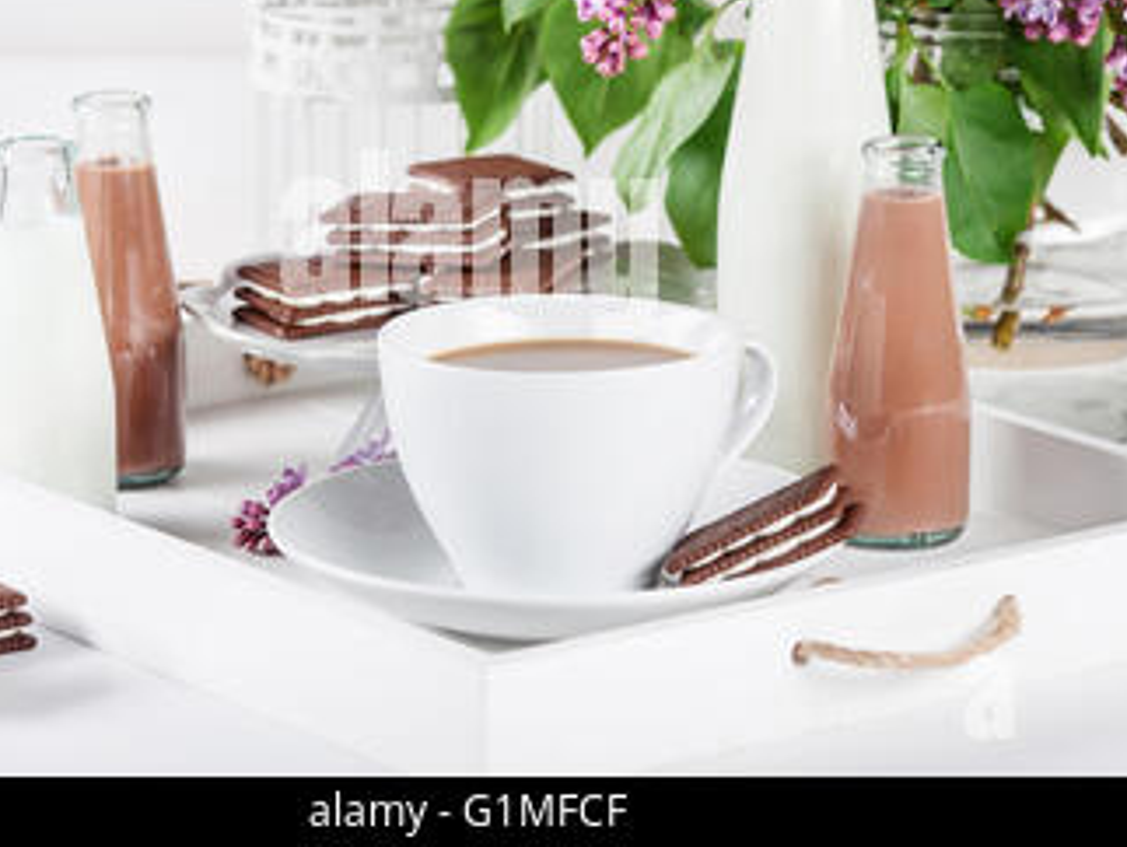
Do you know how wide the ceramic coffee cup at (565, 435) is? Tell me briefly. I'd put it at 0.11 m.
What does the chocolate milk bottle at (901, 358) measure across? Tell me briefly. Somewhere near 0.04 m.
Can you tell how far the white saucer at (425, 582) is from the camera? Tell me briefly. The camera is 1.29 m from the white saucer at (425, 582).
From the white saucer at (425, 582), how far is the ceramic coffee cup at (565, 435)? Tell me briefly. Straight line: 0.08 m.
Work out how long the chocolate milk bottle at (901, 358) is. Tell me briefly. My estimate is 0.13 m.
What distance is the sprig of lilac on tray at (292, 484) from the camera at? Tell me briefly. 1.40 m from the camera.
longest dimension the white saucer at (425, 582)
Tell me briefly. About 0.17 m.
